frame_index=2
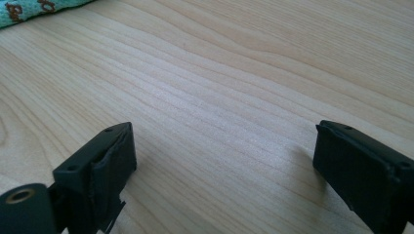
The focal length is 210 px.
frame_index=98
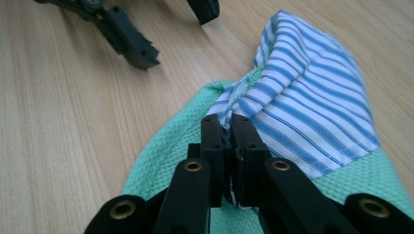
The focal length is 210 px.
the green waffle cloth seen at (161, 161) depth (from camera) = 96 mm
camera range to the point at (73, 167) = 113 mm
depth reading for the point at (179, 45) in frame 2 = 137 mm
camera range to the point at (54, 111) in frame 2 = 113 mm
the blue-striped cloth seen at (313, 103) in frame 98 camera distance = 121 mm
